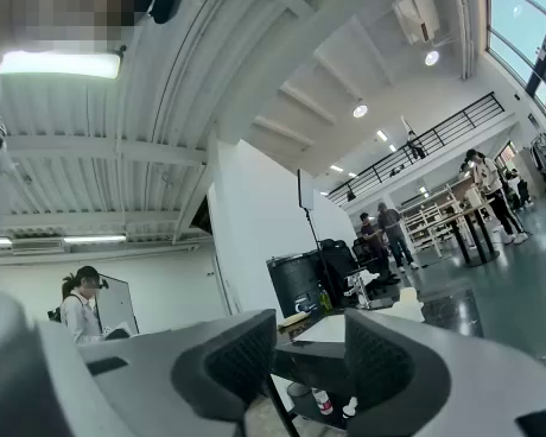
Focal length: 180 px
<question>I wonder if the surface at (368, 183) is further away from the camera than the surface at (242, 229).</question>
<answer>Yes.</answer>
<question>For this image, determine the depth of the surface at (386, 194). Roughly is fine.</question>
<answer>18 feet.</answer>
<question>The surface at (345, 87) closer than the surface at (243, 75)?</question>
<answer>No.</answer>
